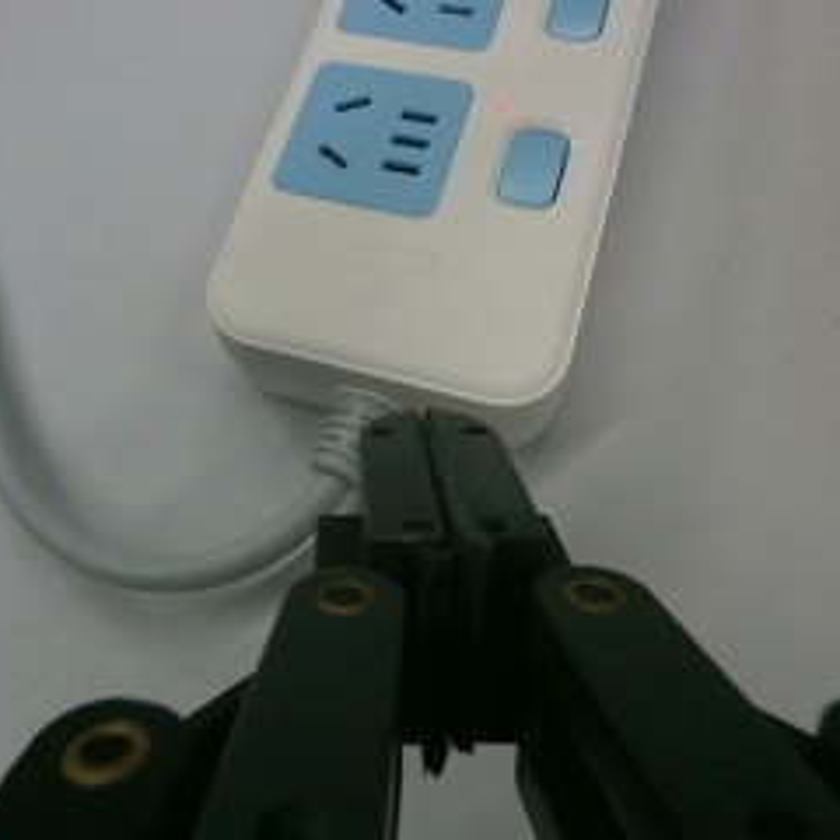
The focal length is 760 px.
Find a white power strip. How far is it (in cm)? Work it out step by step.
Pixel: (404, 271)
Edges: (265, 150), (601, 231)
Size in pixels = √((601 - 265)² + (231 - 150)²) = 346 px
Real size ≈ 6.9 cm
Distance = focal length · real size / size in pixels = 760 · 6.9 / 346 = 15.2 cm
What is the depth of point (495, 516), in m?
0.084
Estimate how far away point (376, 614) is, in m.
0.070
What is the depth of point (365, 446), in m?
0.103
